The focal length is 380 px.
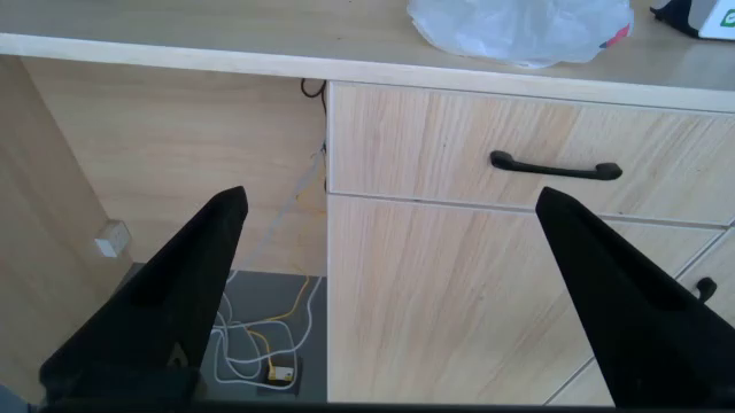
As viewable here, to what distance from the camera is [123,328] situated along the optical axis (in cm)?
7.1

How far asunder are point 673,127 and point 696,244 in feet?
0.579

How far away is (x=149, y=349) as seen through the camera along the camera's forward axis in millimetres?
69

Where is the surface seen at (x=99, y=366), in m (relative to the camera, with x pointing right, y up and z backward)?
(-0.046, -0.026, -0.064)

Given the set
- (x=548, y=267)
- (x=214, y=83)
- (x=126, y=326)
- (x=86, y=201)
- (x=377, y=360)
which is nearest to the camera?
(x=126, y=326)

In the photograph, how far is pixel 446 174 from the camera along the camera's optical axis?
1.211 feet

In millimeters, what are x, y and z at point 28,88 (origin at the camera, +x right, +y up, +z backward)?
(-758, 276, -842)

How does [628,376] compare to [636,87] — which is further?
[636,87]

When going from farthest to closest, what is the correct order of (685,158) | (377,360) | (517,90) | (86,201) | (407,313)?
(86,201) > (377,360) > (407,313) > (685,158) > (517,90)

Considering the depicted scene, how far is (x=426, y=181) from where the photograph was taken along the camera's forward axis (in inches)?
14.79

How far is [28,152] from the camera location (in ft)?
2.798

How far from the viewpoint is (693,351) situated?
69 millimetres

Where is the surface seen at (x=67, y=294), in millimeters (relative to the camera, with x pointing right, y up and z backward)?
(-807, -223, -1011)

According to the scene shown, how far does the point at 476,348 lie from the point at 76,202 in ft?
3.481

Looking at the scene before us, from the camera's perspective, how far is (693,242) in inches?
16.64

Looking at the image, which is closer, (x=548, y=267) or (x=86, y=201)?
(x=548, y=267)

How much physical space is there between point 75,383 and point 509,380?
0.762 meters

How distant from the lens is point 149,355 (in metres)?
0.068

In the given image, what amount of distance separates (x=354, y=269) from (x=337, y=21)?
28.3cm

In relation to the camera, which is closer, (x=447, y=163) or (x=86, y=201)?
(x=447, y=163)

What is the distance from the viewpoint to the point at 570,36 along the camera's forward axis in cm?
30.2

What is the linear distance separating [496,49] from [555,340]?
0.466 metres

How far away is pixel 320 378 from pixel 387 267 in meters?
0.719
